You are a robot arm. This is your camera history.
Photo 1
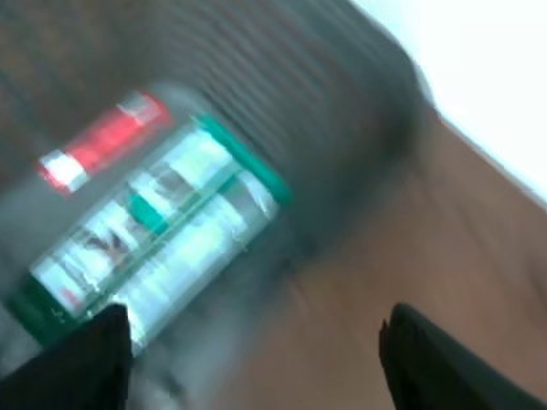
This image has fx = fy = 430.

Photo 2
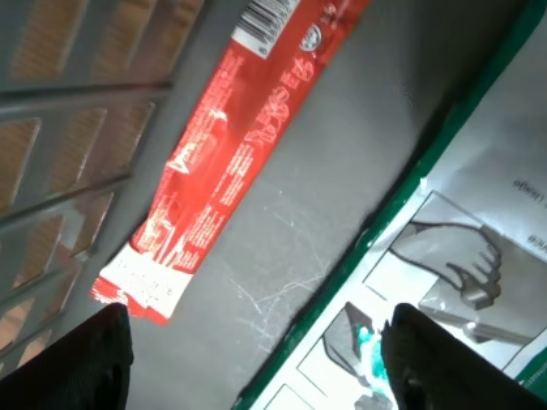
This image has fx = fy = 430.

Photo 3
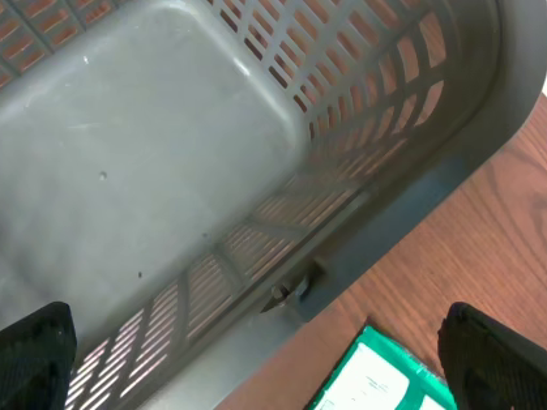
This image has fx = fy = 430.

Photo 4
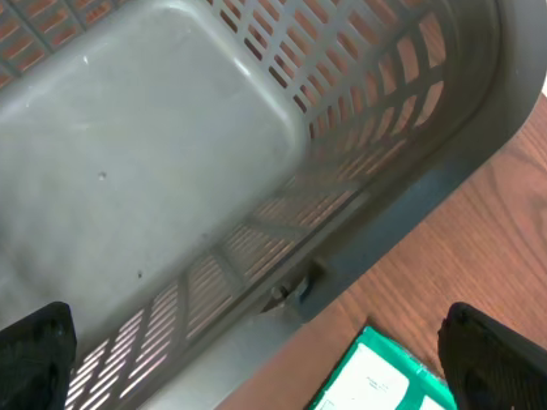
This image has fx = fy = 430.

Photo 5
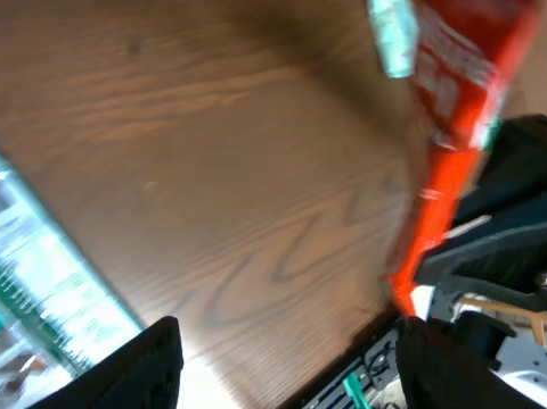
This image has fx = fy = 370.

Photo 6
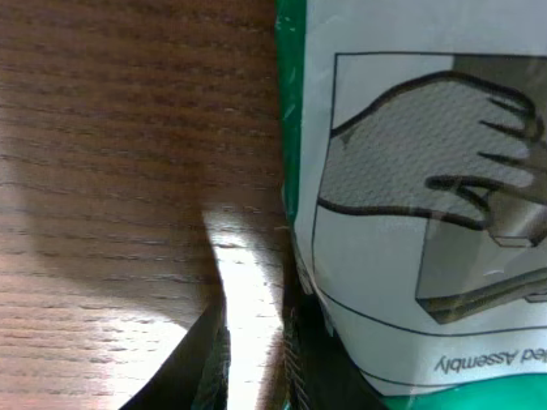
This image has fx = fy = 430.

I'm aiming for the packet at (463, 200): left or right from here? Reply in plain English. To grasp the packet at (463, 200), the jaws have to slide right.
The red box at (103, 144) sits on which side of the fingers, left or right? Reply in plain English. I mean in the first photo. The lateral correction needed for the red box at (103, 144) is to the left.
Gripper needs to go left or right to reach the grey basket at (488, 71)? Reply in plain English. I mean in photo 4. The grey basket at (488, 71) is positioned to the gripper's right.
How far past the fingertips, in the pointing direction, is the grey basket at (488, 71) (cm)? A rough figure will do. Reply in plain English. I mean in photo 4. Ignoring sideways offset, the grey basket at (488, 71) is ahead of the fingertips along the gripper's pointing direction by 12 cm.
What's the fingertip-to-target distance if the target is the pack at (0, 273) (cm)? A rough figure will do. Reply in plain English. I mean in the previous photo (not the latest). The Euclidean distance from the gripper fingertips to the pack at (0, 273) is 33 cm.
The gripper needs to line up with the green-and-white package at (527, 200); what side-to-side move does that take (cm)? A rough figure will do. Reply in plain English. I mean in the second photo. The horizontal offset in the image from the tool tip to the green-and-white package at (527, 200) is 8 cm right.
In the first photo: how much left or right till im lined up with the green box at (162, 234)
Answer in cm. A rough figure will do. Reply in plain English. In the left-right direction, the green box at (162, 234) is displaced from the claw by 10 cm left.
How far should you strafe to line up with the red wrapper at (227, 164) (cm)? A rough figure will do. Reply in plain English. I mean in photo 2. The arm's lateral step to align the jaws with the red wrapper at (227, 164) is 1 cm left.
